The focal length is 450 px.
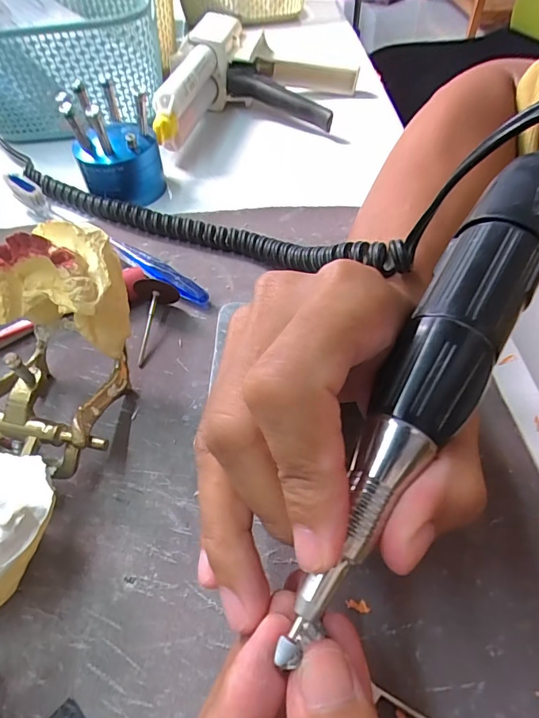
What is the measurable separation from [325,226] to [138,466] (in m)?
0.199

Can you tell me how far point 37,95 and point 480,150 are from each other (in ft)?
1.180

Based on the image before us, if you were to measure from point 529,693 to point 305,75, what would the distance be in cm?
45.9

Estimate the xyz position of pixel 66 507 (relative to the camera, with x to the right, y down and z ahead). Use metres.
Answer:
(-0.087, 0.064, 0.188)

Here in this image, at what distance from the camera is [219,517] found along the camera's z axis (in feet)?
0.391

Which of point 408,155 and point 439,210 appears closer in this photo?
point 439,210

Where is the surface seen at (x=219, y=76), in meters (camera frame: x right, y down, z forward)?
(-0.043, -0.243, 0.396)

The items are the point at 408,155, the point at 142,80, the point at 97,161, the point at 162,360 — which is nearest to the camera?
the point at 162,360

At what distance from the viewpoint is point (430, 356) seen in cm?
12.0

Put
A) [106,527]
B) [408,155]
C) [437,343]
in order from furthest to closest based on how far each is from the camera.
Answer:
[408,155] → [106,527] → [437,343]

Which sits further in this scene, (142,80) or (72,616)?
(142,80)

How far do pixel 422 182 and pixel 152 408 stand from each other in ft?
0.609

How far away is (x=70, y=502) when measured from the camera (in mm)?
189

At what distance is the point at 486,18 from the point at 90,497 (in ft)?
8.882

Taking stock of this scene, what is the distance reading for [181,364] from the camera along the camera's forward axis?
0.236m

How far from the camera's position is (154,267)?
0.268 metres

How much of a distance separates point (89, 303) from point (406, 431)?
0.129 m

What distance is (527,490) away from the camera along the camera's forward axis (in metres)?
0.189

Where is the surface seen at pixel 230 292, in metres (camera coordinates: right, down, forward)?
(-0.024, -0.040, 0.270)

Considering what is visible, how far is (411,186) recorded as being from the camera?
0.811 ft

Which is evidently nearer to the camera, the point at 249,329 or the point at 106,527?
the point at 249,329

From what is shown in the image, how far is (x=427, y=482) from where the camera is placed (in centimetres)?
11.3

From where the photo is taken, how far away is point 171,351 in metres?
0.242
